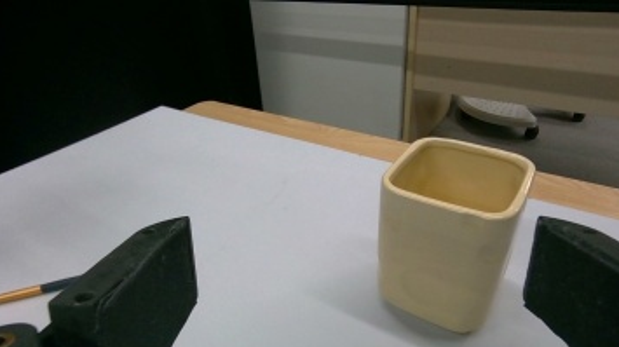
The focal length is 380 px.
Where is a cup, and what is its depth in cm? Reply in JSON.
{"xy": [454, 231], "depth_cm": 21.2}
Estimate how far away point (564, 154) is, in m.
1.653
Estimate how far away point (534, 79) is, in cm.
126.6
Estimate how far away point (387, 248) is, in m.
0.252
